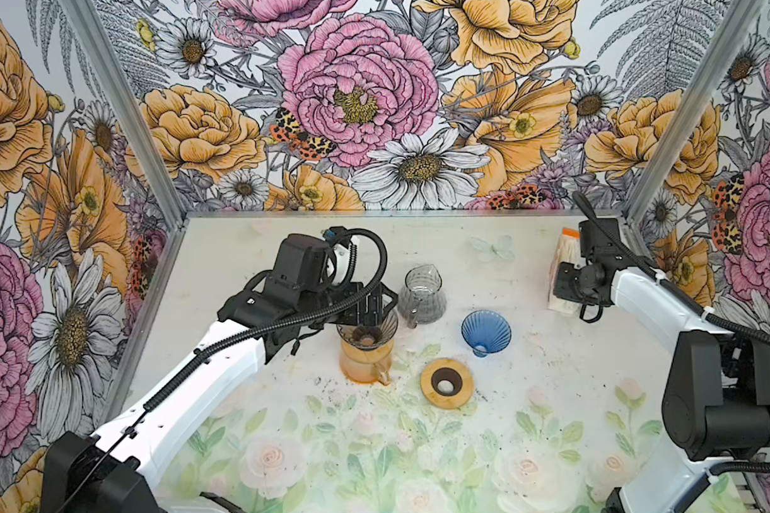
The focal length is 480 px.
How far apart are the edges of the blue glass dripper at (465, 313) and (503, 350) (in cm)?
10.6
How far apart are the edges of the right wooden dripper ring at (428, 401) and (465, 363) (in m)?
0.110
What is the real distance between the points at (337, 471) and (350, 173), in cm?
68.1
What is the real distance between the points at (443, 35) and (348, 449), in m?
0.802
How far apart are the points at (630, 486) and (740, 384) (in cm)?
21.8
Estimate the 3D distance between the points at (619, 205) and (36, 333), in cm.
131.1
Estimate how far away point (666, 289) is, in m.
0.611
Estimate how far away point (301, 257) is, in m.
0.601
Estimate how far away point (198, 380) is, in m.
0.488
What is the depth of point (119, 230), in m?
1.025
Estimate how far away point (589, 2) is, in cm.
88.8
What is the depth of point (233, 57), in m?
0.960
